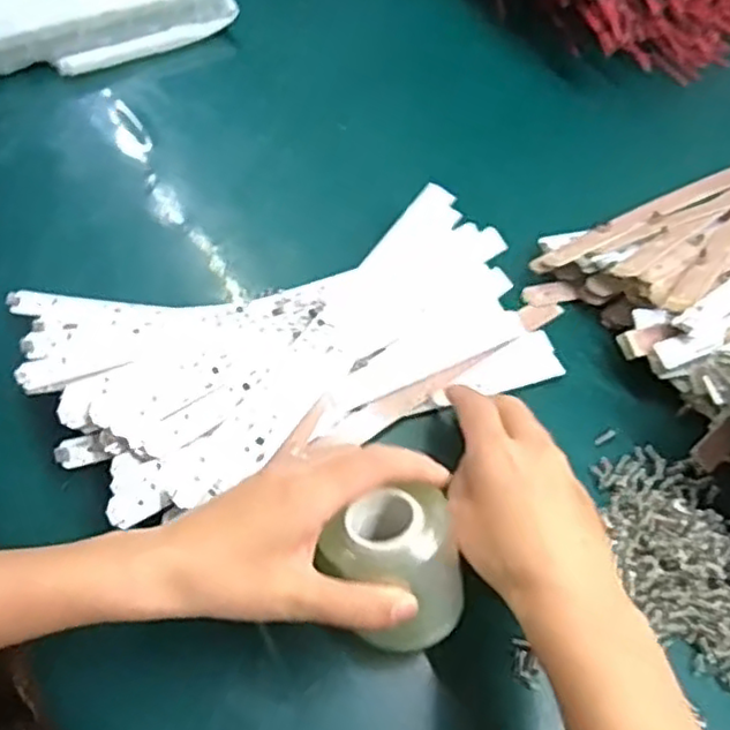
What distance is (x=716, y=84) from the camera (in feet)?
2.47

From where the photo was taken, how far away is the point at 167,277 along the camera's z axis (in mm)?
497

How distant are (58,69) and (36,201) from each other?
158 mm

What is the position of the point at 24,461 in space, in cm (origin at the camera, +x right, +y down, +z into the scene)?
(-19.9, 5.6, 40.3)

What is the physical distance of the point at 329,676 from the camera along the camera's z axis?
1.214 ft

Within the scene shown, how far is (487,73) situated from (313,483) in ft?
1.67

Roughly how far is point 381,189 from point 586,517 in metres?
0.30

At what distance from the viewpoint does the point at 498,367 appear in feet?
1.65

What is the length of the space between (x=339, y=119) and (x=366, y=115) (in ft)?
0.08

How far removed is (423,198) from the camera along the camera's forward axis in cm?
52.2

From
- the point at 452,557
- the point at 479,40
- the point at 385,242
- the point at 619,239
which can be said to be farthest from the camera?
the point at 479,40

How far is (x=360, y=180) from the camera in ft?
1.88

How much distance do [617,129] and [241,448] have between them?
47.0cm

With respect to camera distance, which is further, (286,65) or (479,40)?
(479,40)

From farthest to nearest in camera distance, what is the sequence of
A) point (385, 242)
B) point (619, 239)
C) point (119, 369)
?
point (619, 239) > point (385, 242) > point (119, 369)

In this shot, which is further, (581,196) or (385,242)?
(581,196)

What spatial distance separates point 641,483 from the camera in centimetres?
46.9

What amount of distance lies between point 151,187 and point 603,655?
16.86 inches

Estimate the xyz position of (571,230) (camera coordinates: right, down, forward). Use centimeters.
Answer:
(14.8, -10.1, 57.9)

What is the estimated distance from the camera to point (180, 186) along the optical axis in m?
0.55

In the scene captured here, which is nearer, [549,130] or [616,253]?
[616,253]

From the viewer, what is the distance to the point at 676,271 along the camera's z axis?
0.52 m

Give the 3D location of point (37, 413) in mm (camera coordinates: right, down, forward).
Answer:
(-193, 28, 409)
